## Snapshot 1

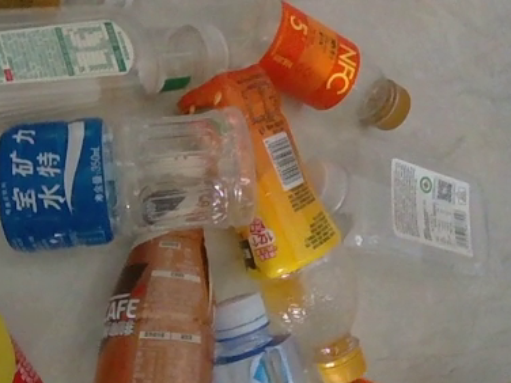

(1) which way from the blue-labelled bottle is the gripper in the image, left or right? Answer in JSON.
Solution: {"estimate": "right"}
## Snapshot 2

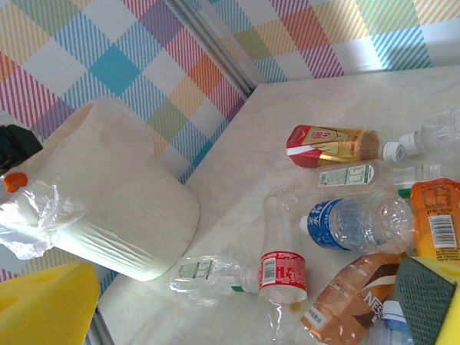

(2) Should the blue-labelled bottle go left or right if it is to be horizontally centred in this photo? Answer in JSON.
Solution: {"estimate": "left"}
